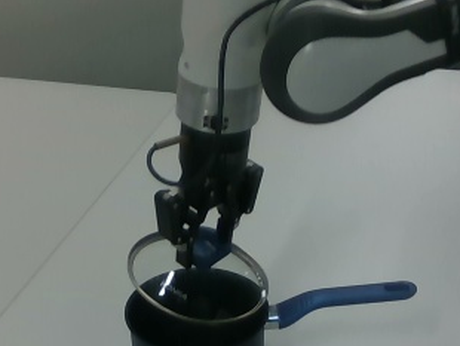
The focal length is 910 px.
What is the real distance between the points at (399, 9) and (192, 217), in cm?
31.9
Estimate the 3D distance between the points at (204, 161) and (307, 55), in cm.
19.8
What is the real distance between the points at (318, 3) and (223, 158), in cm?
19.5
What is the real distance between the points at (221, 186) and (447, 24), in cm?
30.7
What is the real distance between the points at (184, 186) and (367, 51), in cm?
26.5
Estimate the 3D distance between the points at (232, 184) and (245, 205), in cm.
5.6
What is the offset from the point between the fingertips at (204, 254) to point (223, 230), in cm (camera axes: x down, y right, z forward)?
-2.7, 2.2, 0.0
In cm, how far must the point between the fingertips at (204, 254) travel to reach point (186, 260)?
3.6
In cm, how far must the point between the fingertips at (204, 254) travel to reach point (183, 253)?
4.5
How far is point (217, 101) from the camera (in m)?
0.880
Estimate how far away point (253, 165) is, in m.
1.011
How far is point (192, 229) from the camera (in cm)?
98.7
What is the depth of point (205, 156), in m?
0.926
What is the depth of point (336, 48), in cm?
75.5
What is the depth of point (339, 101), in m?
0.781
